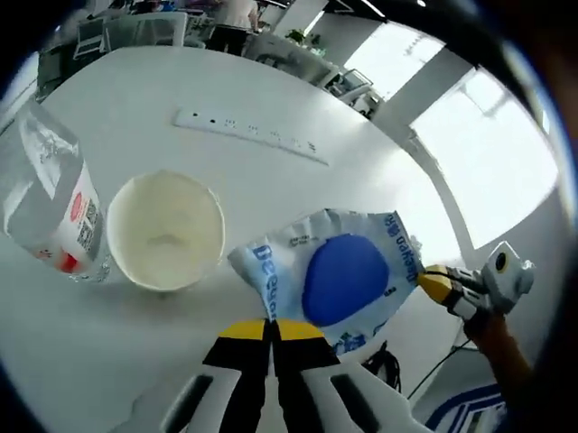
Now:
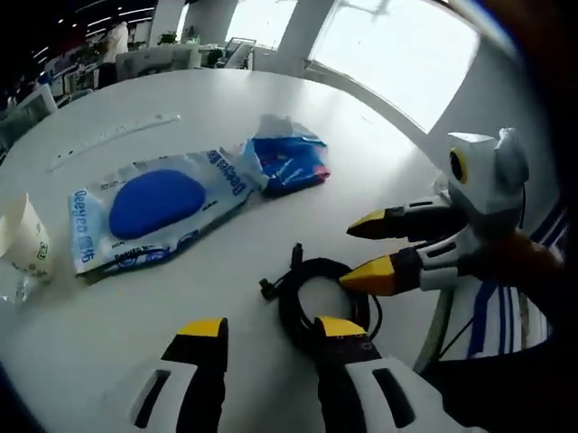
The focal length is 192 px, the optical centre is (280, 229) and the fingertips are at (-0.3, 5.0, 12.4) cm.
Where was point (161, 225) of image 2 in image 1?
[354, 310]
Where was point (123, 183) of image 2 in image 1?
[316, 242]
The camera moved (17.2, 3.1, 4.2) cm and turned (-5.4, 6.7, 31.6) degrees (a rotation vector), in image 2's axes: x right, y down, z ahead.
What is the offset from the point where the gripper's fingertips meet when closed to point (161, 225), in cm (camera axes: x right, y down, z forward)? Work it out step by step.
Match in image 1: (354, 310)
Lens distortion: too large to triangulate
Estimated depth ≈ 16.9 cm
Right of the camera ≈ -12.1 cm
Down from the camera ≈ -0.3 cm
Offset = (right, down, depth) − fingertips = (-12.1, -0.3, 16.9) − (-0.3, 5.0, 12.4) = (-11.8, -5.3, 4.5) cm
Between the fingers? no
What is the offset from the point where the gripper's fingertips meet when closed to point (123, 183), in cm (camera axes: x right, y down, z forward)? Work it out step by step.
Match in image 1: (316, 242)
Lens distortion: too large to triangulate
Estimated depth ≈ 17.2 cm
Right of the camera ≈ -19.2 cm
Down from the camera ≈ -5.6 cm
Offset = (right, down, depth) − fingertips = (-19.2, -5.6, 17.2) − (-0.3, 5.0, 12.4) = (-18.9, -10.6, 4.8) cm
Between the fingers? no
